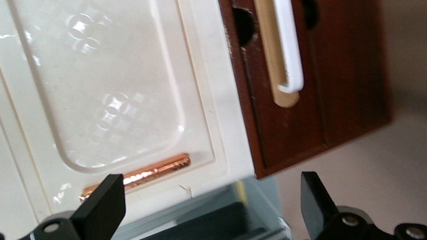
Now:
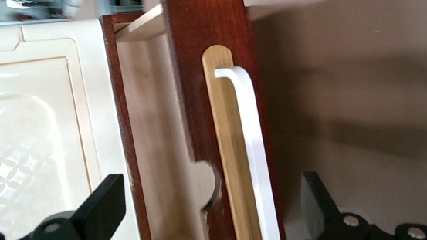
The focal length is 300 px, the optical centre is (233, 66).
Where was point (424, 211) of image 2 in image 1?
out of view
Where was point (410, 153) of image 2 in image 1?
out of view
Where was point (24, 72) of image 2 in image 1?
out of view
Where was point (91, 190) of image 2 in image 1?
[190, 54]
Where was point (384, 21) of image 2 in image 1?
out of view
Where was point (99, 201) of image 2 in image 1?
on the gripper
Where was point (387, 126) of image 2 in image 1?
out of view
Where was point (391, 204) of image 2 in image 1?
out of view
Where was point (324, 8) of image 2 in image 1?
out of view
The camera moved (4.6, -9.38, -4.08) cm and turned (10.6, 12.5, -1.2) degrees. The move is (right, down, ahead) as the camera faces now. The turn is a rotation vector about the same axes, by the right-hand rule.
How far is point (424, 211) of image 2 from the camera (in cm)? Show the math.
In image 1: out of view, so can't triangulate
Depth: about 27.2 cm
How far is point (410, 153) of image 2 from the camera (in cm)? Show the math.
In image 1: out of view, so can't triangulate
Depth: about 27.4 cm
